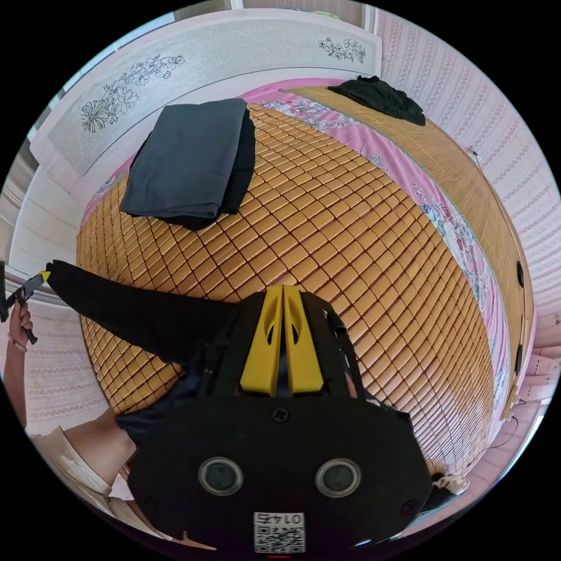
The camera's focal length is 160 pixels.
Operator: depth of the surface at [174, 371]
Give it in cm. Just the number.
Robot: 21.6
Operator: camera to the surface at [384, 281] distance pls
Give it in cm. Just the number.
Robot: 24.1
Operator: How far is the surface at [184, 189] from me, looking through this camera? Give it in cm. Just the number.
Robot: 22.6
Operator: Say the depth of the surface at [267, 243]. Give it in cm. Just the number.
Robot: 25.4
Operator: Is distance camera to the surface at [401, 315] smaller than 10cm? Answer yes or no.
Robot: No.
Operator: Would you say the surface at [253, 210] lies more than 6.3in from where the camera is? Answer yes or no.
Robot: Yes.
